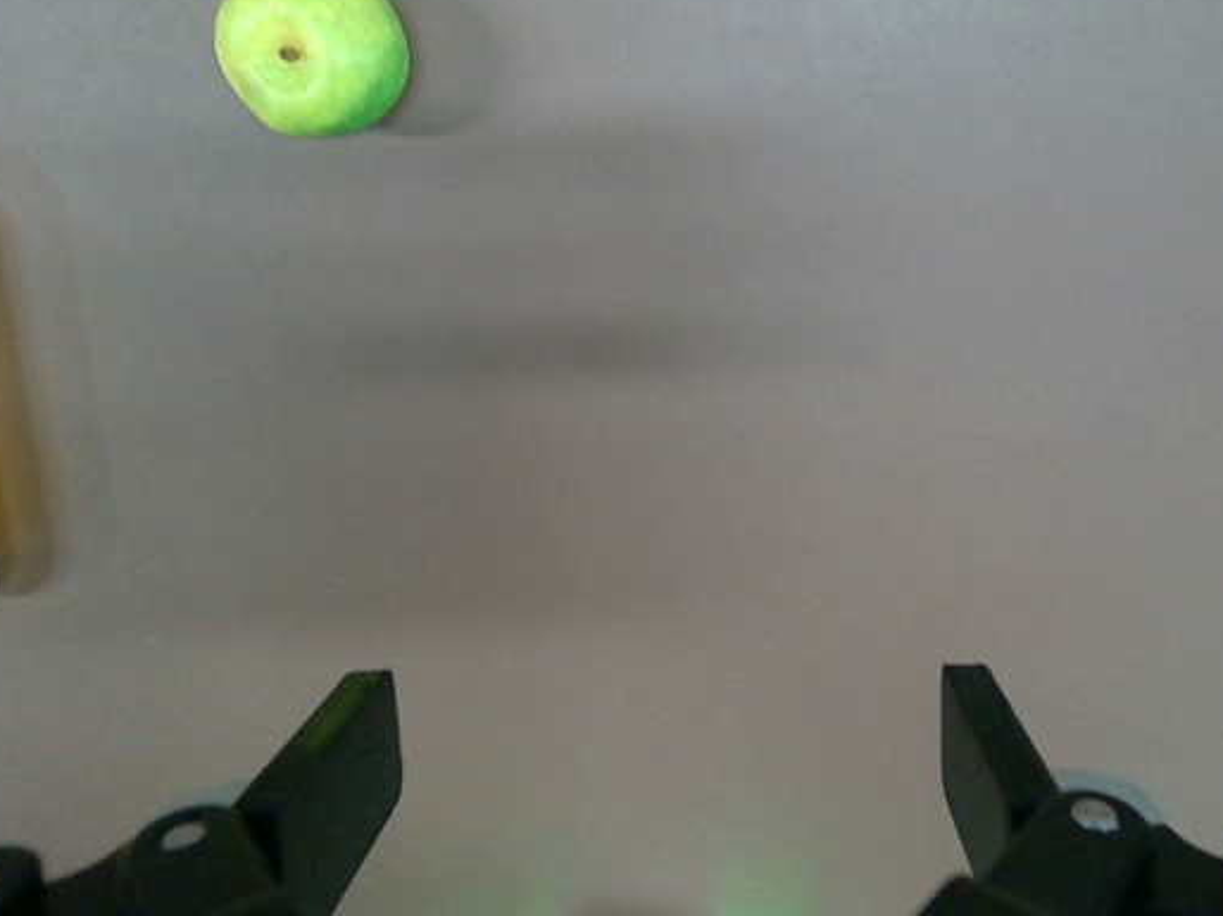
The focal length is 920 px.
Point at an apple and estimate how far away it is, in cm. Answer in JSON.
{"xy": [310, 41], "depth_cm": 41.1}
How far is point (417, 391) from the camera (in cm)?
53.1
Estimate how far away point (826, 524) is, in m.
0.56
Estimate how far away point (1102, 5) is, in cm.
46.6
